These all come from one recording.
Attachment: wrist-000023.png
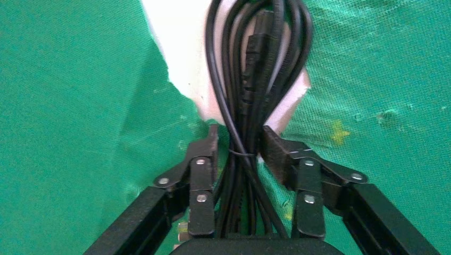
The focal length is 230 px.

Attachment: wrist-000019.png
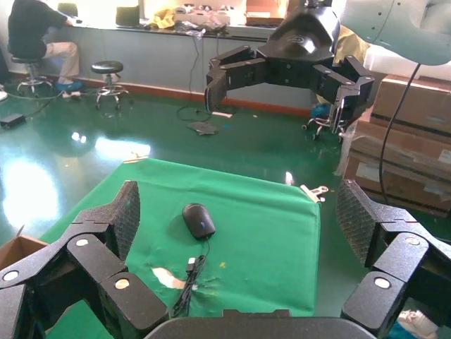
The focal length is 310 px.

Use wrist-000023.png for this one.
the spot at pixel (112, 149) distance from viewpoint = 18.7 cm
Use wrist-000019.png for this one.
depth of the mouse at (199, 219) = 70.1 cm
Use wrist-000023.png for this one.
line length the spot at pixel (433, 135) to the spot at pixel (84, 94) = 24.4 cm
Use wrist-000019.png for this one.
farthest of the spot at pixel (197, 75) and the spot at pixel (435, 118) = the spot at pixel (197, 75)
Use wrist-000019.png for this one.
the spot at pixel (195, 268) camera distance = 61.5 cm
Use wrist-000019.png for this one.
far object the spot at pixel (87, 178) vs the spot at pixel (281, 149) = the spot at pixel (281, 149)
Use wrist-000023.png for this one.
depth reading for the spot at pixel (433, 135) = 14.2 cm
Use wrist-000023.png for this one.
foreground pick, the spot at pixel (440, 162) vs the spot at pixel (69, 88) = the spot at pixel (440, 162)
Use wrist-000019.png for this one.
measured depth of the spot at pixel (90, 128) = 282.6 cm
